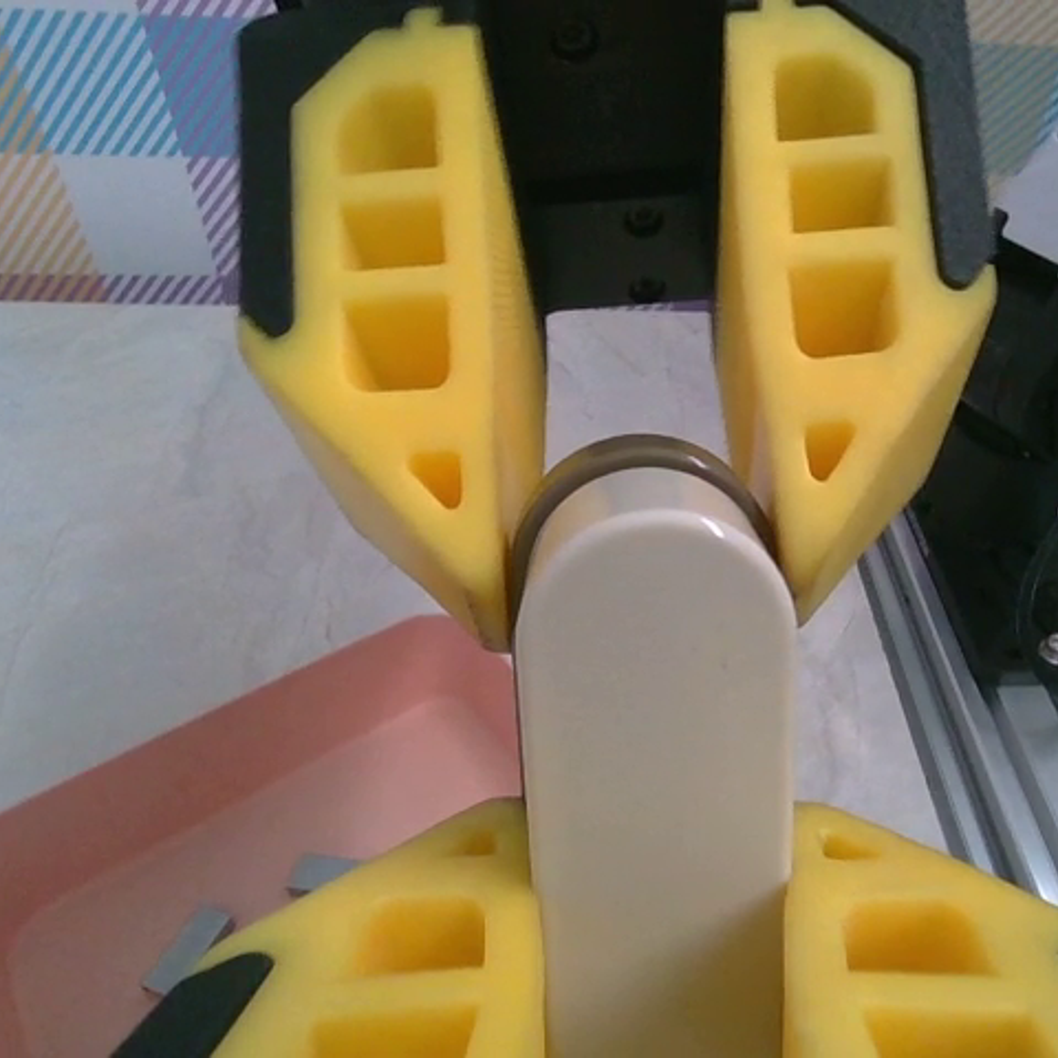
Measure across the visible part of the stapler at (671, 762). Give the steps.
True span ≈ 2.1 cm
Endpoints: (523, 762), (792, 762)
Span in pixels = 792 - 523 = 269 px
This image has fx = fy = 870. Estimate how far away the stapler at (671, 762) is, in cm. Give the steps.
Distance = focal length · true span / span in pixels = 870 · 2.1 / 269 = 6.8 cm
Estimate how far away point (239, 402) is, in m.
0.51
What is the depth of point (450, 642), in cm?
34.0
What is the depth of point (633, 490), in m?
0.07
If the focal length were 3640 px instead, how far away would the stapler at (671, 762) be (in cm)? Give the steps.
Distance = focal length · true span / span in pixels = 3640 · 2.1 / 269 = 28.4 cm
